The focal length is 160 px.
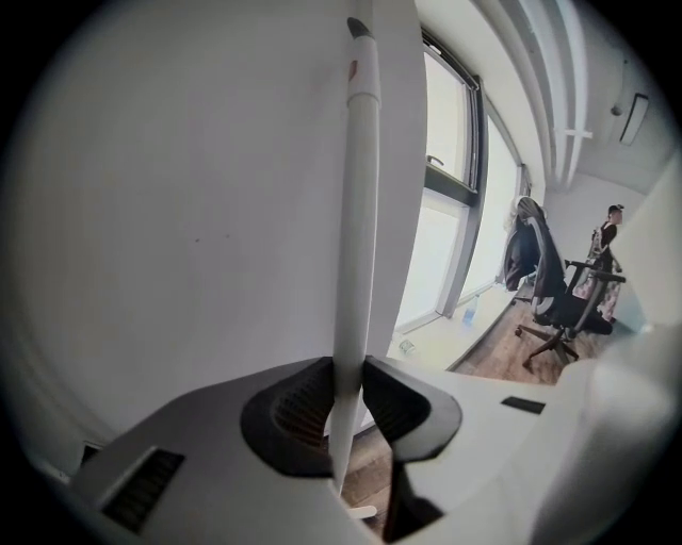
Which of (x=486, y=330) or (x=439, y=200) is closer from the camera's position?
(x=439, y=200)

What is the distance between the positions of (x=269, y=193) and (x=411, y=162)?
0.510ft

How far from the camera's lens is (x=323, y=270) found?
162 mm

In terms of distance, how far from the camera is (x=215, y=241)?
0.112m

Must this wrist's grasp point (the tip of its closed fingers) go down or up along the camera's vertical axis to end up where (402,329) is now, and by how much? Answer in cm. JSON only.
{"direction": "down", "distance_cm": 27.7}

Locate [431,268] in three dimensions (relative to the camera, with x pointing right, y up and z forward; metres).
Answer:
(0.504, 0.030, 0.856)

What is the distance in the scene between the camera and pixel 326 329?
0.616 feet

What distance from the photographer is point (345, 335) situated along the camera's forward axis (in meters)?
0.087

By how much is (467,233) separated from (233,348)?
1149mm

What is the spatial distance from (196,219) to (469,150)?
47.66 inches

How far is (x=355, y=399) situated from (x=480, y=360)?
3.699ft

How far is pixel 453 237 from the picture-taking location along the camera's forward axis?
0.866m

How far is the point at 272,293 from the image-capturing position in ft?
0.480

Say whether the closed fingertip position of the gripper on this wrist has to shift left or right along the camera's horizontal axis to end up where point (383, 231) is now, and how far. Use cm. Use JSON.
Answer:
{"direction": "right", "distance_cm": 3.6}

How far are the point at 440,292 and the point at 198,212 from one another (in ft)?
4.023

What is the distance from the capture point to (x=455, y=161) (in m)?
0.674

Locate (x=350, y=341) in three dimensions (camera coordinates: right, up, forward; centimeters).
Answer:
(0.4, -3.8, 8.7)

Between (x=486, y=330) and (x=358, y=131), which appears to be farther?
(x=486, y=330)

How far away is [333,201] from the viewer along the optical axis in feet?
0.474

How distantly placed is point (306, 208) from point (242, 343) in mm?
153

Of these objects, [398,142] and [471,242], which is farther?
[471,242]

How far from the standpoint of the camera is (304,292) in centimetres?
16.0

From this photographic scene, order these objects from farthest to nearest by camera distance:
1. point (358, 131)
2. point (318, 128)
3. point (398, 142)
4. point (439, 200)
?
point (439, 200)
point (398, 142)
point (318, 128)
point (358, 131)

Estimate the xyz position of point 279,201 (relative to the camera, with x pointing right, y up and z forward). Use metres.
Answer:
(-0.054, 0.062, 0.124)

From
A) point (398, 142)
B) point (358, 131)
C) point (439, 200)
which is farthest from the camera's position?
point (439, 200)

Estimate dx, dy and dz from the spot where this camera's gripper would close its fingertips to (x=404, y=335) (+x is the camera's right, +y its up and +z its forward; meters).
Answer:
(0.341, -0.301, 0.741)

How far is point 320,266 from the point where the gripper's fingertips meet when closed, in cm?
8.4
